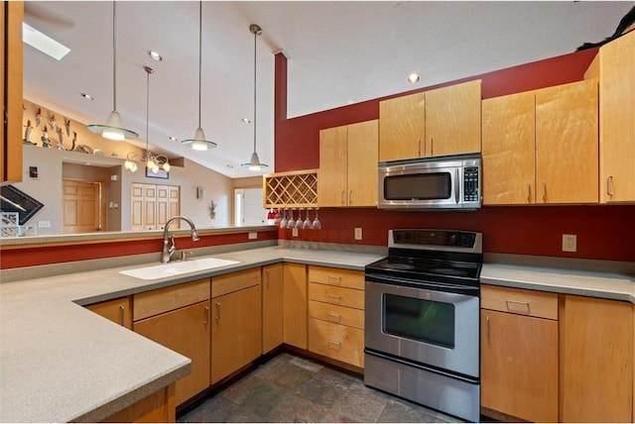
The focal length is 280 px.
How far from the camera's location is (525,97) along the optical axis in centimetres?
184

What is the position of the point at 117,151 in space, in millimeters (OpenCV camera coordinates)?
(-5149, -1572, 7223)

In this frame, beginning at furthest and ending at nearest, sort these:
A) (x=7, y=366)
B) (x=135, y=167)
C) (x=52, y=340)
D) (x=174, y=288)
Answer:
(x=135, y=167) > (x=174, y=288) > (x=52, y=340) > (x=7, y=366)

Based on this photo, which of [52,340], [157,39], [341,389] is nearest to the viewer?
[52,340]

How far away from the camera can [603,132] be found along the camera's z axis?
1588 millimetres

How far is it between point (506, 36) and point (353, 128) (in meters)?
1.40

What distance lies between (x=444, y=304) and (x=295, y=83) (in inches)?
116

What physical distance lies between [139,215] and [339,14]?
23.8 ft

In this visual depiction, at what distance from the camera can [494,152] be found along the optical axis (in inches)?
76.2

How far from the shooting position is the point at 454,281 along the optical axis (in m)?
1.78

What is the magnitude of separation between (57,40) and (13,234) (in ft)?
9.22

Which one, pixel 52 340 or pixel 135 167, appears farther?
pixel 135 167

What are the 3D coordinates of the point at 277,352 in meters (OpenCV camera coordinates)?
(-0.36, 1.27, 2.54)

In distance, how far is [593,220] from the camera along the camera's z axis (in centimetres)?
190

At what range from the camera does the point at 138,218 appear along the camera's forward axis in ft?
24.2

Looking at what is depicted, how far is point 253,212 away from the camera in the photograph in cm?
935

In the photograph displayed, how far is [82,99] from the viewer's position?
5.41 meters

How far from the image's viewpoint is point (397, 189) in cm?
225

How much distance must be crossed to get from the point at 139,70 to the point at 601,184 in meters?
5.26

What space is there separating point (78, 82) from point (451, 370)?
6.55 m

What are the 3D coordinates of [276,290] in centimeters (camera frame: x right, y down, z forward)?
(-36, 69, 247)

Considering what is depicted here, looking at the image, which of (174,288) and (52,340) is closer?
(52,340)

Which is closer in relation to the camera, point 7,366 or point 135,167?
point 7,366
